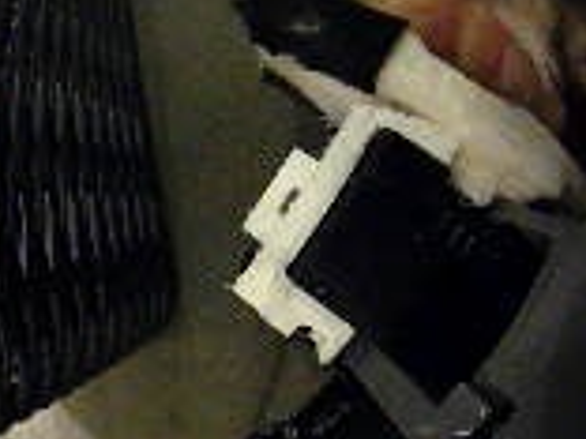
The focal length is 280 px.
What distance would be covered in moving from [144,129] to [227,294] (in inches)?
3.66

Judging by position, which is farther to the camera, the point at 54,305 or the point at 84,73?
the point at 84,73

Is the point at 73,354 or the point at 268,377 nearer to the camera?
the point at 73,354

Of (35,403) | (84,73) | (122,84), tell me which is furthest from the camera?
(122,84)

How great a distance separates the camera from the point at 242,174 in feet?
0.403

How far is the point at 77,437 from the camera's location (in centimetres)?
89.7

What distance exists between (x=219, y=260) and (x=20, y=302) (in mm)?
86

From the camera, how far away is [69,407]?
0.187 metres

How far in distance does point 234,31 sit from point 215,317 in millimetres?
140

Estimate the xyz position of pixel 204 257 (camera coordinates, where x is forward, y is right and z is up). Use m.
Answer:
(0.130, -0.041, -0.018)

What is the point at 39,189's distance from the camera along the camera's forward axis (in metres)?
0.062

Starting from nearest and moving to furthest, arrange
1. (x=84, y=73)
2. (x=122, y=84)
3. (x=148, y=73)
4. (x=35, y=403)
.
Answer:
1. (x=35, y=403)
2. (x=84, y=73)
3. (x=122, y=84)
4. (x=148, y=73)

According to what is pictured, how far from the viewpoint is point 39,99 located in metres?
0.064

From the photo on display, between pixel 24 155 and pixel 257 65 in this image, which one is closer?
pixel 24 155

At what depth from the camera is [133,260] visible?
102mm

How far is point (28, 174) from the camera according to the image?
0.058 m

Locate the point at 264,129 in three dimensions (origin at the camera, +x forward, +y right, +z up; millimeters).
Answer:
(119, -11, 39)

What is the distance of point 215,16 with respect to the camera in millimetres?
123

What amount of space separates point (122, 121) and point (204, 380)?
0.459 feet

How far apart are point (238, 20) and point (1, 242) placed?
0.137m

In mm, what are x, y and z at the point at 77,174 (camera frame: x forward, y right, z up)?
(78, -73, 17)

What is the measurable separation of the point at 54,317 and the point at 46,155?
5.3cm

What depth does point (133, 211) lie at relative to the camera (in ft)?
0.350
